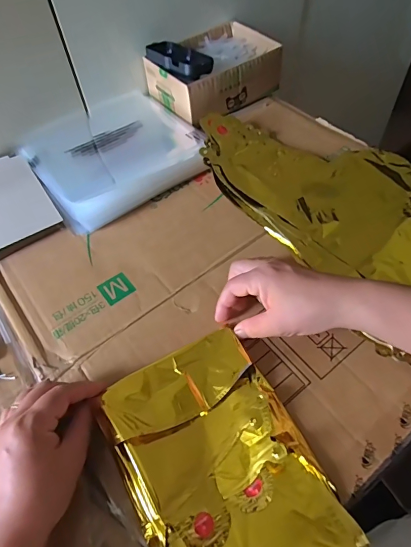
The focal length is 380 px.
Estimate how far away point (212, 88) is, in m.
0.579
